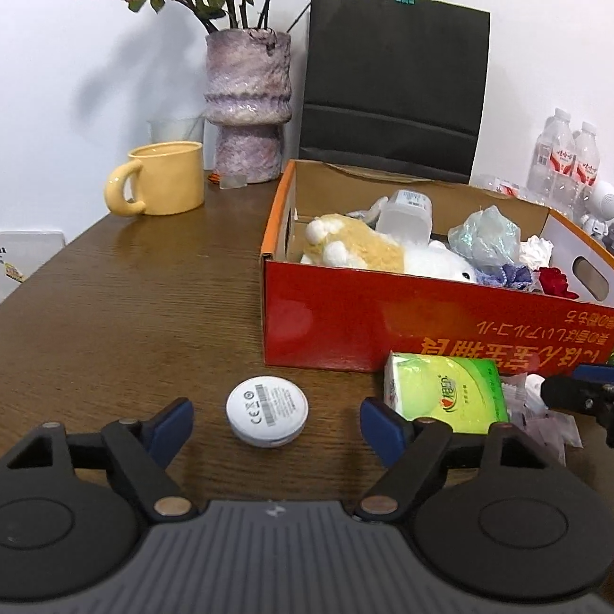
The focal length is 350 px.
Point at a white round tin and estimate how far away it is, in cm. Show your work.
Pixel: (267, 411)
Edge pixels: (226, 412), (308, 412)
Size in pixels = 308 - 226 = 82 px
Actual size ~ 4.0 cm
Distance from the camera = focal length * actual size / size in pixels = 350 * 4.0 / 82 = 17.1 cm
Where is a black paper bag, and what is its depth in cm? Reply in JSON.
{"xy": [393, 90], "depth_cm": 38.9}
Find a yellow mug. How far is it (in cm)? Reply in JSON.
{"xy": [162, 180], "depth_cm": 37.3}
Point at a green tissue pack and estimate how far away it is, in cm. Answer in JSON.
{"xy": [450, 392], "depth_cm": 16.1}
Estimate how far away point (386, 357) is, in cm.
19.2
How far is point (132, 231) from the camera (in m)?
0.364
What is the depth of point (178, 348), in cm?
21.7
